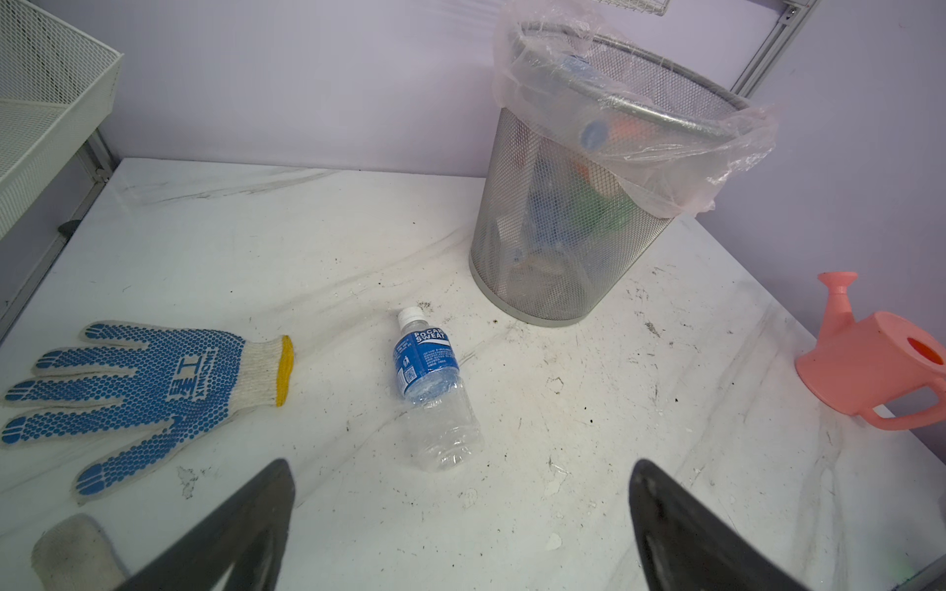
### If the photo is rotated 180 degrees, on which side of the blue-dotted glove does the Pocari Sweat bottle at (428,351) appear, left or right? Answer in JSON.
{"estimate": "left"}

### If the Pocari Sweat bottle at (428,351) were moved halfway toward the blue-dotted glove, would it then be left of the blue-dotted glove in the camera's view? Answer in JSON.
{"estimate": "no"}

